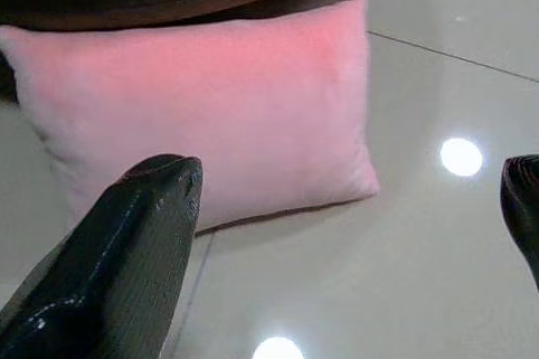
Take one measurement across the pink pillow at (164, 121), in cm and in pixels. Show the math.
Physical span ≈ 34.4 cm
Opposite edges: (38, 132), (365, 105)
Span in the image = √((365 − 38)² + (132 − 105)²) = 328 px
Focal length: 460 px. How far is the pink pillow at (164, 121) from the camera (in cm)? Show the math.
Depth = focal length × physical span / span in the image = 460 × 34.4 / 328 = 48.2 cm
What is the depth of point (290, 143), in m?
0.498
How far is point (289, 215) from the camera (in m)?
0.598
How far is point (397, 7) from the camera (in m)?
0.823
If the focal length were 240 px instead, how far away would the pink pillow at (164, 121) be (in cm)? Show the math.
Depth = focal length × physical span / span in the image = 240 × 34.4 / 328 = 25.2 cm
